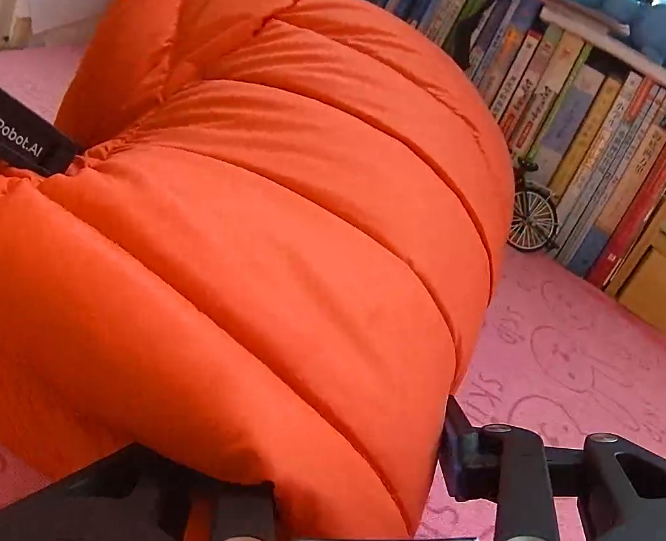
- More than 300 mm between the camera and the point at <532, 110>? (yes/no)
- Yes.
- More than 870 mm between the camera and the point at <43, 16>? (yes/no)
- No.
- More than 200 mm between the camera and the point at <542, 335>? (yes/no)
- Yes.
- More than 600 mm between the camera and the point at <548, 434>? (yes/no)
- No.
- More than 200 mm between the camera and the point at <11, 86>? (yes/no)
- Yes.
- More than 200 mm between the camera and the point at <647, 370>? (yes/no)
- Yes.
